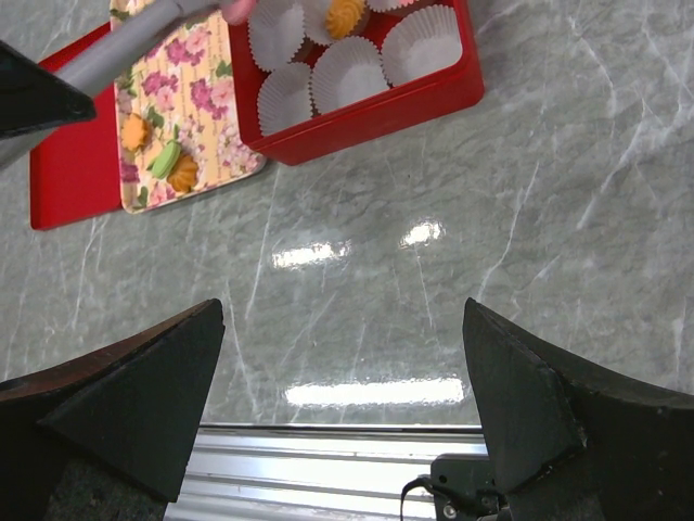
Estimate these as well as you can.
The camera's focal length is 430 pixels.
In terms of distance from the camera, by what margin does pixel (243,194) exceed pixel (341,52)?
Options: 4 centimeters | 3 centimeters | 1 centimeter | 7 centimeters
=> 7 centimeters
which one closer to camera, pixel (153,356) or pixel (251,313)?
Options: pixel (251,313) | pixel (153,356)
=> pixel (153,356)
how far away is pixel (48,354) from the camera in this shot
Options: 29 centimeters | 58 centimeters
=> 58 centimeters
